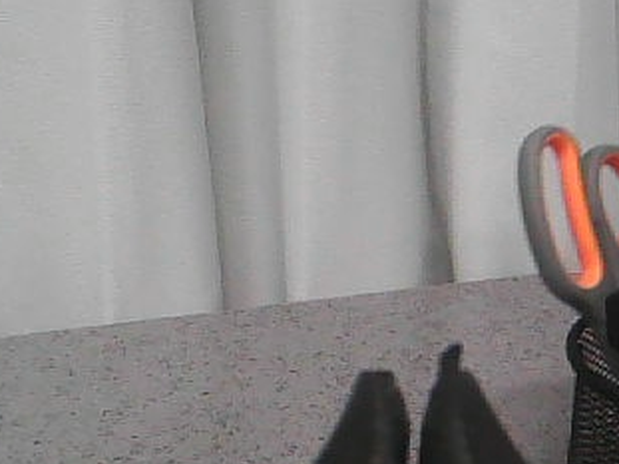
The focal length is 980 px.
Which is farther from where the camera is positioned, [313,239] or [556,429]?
[313,239]

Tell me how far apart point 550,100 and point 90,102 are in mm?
279

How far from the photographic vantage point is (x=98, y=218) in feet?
1.95

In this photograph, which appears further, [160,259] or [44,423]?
[160,259]

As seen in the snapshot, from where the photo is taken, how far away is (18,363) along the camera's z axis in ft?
1.90

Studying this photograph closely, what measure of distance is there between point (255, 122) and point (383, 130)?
0.08m

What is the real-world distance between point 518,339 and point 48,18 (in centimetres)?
32.8

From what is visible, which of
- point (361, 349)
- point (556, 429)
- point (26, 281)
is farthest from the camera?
point (26, 281)

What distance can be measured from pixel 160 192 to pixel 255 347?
107 mm

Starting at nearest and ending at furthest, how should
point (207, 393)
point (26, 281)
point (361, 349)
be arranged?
point (207, 393) → point (361, 349) → point (26, 281)

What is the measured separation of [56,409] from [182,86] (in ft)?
0.61

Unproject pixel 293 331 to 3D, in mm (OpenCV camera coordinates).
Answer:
(-9, 60, 604)

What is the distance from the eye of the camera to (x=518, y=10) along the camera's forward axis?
589 mm

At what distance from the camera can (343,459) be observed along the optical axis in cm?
9.1

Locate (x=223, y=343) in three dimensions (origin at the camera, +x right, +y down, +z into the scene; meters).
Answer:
(-0.049, 0.065, 0.593)

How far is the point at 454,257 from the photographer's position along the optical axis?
0.67 m

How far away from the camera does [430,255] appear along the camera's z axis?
2.201ft

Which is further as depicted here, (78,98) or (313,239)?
(313,239)

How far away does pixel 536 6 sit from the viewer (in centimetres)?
58.6

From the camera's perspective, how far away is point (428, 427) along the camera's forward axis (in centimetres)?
9.8

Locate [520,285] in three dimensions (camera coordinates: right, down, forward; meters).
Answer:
(0.141, 0.036, 0.651)

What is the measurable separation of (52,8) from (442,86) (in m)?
0.24

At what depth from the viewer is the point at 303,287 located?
642mm
